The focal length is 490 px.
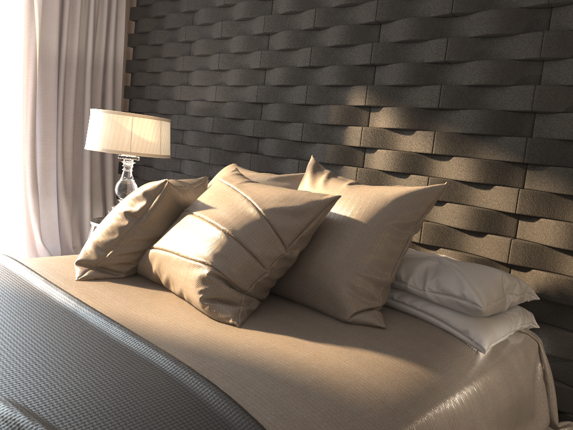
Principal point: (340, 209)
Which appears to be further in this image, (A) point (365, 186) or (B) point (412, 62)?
(B) point (412, 62)

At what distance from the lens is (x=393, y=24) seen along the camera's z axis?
7.56 feet

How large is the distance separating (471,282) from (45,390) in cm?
121

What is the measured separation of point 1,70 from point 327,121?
2323 millimetres

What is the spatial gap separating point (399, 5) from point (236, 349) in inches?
68.8

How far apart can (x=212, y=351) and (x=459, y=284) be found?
2.69ft

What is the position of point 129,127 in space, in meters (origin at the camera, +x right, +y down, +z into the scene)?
(-1.15, -0.45, 2.68)

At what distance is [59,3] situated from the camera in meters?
3.43

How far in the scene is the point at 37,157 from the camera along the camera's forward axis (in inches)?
136

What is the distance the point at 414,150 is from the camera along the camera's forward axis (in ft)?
7.32

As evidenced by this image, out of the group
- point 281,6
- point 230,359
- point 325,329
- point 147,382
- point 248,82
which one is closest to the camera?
point 147,382

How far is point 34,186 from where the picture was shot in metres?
3.39

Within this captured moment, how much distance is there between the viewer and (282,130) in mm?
2797

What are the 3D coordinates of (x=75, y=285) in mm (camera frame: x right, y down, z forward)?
(-865, 245, 1604)

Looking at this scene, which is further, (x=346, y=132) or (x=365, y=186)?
(x=346, y=132)

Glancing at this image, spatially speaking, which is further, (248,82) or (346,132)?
(248,82)

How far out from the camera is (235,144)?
3005mm

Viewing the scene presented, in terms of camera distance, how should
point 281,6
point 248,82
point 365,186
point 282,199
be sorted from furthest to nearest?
point 248,82
point 281,6
point 365,186
point 282,199

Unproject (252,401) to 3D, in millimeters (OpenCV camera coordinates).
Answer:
(-184, 396, 1021)

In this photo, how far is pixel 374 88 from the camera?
2.35m

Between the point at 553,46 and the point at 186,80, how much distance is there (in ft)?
8.05

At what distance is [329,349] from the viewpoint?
1318mm

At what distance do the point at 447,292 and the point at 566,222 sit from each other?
559 mm
